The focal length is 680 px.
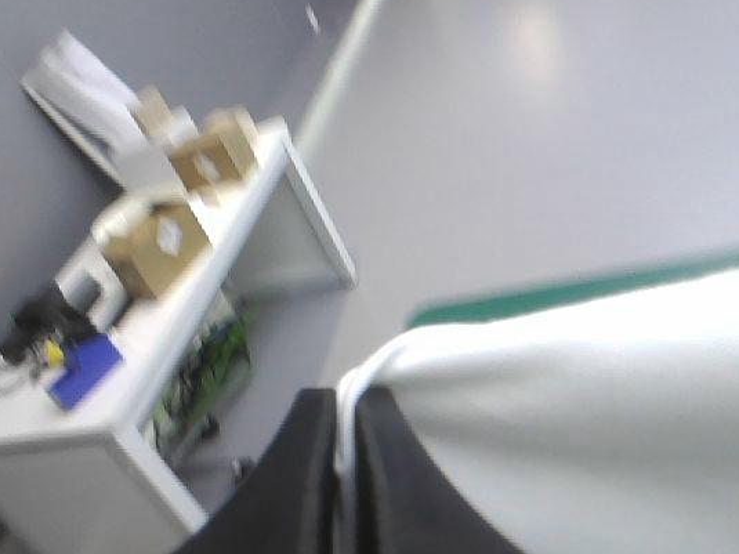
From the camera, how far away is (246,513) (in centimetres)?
7.8

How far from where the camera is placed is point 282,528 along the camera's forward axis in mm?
75

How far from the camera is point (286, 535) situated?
0.241 ft

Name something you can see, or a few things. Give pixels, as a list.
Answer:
- T-shirt (596, 428)

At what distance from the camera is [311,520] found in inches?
3.06

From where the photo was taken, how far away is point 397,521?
0.08 meters

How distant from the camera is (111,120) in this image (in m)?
1.69

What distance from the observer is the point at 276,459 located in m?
0.09

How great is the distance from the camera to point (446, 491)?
8.5cm

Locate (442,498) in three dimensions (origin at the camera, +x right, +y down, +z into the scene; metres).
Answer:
(0.009, 0.026, 0.083)
